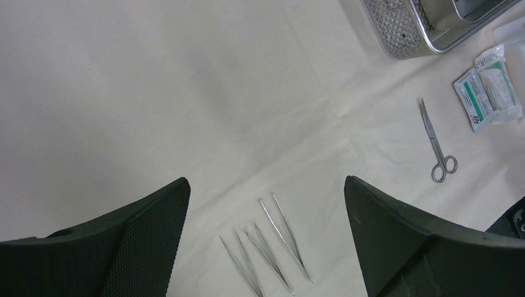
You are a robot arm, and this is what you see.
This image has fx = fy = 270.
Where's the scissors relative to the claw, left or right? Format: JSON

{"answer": "right"}

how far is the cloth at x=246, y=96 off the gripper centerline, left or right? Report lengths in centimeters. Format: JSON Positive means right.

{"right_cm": -2.4}

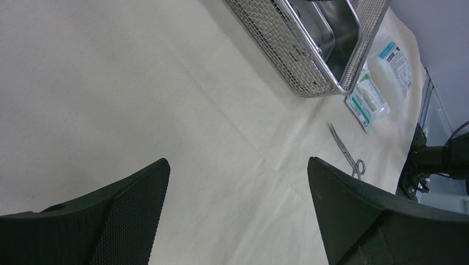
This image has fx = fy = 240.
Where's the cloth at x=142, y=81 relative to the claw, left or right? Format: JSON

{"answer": "left"}

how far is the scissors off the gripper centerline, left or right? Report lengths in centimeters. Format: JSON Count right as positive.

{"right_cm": 21.0}

